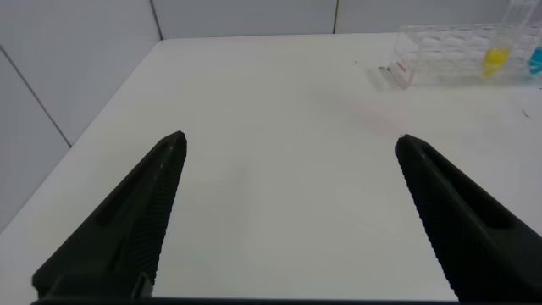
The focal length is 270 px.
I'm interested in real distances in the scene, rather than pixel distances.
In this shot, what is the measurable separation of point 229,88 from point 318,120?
162 millimetres

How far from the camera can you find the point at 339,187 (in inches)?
11.44

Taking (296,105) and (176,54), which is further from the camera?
(176,54)

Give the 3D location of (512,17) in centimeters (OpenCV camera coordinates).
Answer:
(37.8, -20.5, 41.5)

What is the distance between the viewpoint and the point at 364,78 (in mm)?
456

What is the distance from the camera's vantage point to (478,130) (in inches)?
13.67

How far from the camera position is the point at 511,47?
40.3 cm

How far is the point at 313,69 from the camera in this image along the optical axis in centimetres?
48.8

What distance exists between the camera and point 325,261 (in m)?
0.233

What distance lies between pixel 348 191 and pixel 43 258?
0.295 m

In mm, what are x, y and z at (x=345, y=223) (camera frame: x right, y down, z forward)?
(76, 68, 259)

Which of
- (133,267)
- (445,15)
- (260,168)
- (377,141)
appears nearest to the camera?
(133,267)

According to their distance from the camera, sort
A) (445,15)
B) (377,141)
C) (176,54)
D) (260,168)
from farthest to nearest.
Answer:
(445,15) → (176,54) → (377,141) → (260,168)

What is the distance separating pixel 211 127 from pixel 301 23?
0.375 meters

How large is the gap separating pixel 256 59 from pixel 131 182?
1.560ft

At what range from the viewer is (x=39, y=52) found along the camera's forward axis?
309mm

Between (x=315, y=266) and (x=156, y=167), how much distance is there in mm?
183

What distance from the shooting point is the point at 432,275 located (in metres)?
0.220

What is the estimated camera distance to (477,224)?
7.3cm

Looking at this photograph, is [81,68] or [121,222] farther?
[81,68]

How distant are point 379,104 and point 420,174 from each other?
1.084 ft

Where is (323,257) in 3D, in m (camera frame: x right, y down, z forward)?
(0.050, 0.091, 0.236)
